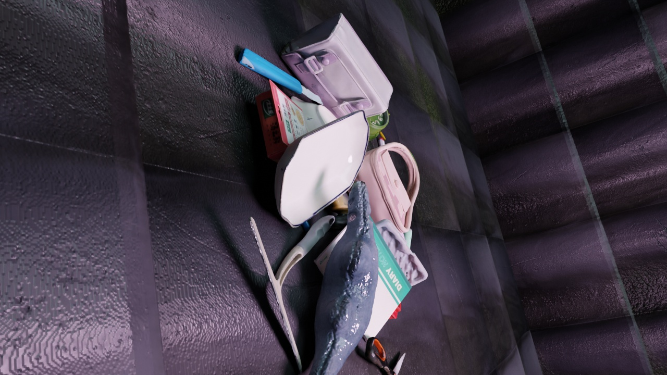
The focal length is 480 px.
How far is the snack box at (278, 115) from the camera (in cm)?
78.8
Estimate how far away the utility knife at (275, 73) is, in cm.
86.6
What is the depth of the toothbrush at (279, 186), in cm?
79.9
